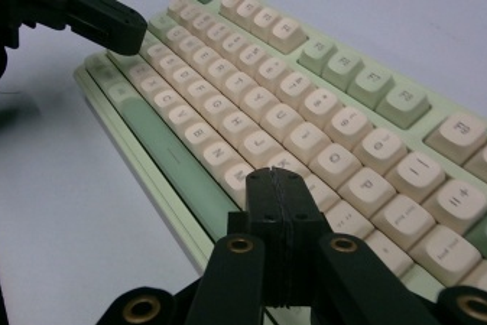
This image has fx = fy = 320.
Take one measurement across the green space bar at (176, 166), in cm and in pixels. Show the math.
Real size ≈ 1.7 cm
Endpoints: (165, 176), (191, 155)
Size in the image = √((191 − 165)² + (176 − 155)²) = 33 px
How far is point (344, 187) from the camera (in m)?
0.138
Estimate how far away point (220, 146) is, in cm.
16.2
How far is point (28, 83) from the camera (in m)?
0.279
